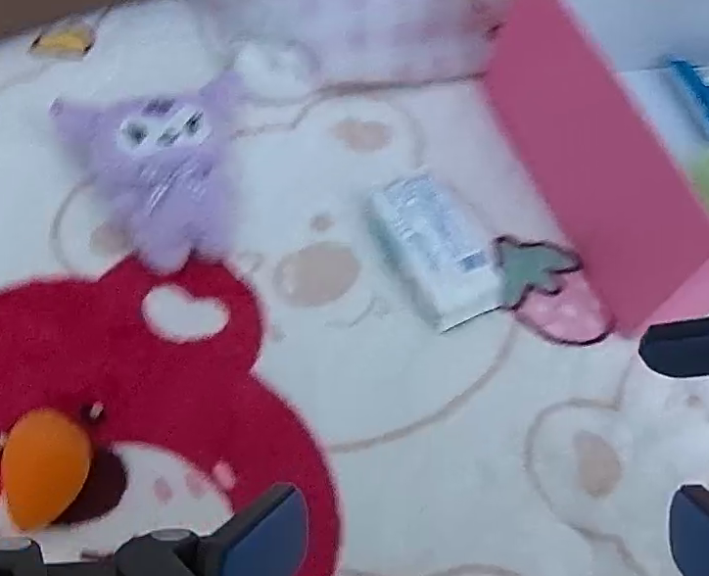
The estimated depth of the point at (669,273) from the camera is 34.4 cm.
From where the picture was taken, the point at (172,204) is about 35.9 cm away.
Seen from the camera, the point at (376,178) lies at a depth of 42.6 cm.
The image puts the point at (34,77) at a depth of 41.5 cm.
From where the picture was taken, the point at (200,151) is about 37.8 cm away.
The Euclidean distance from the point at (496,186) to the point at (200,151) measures 17.8 cm.
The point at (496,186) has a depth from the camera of 43.7 cm.
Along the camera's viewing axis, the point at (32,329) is 34.4 cm out.
